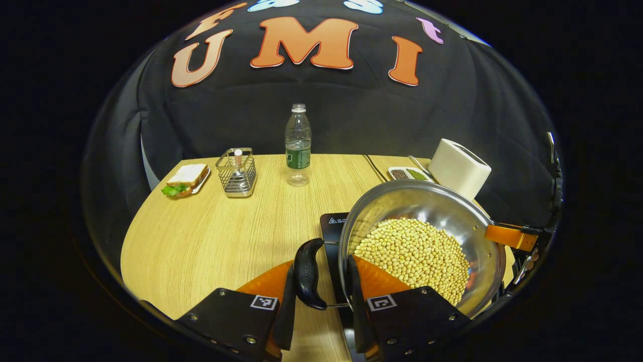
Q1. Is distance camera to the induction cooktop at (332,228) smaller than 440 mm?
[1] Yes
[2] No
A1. 1

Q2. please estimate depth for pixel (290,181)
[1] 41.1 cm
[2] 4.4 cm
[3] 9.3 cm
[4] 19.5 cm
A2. 1

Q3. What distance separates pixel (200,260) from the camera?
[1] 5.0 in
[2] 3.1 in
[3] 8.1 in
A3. 3

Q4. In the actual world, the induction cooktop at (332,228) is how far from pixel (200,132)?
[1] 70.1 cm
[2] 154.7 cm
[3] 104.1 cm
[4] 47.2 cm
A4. 1

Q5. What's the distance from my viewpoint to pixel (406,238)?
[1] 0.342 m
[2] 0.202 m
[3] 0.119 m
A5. 2

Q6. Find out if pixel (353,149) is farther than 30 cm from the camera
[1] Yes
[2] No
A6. 1

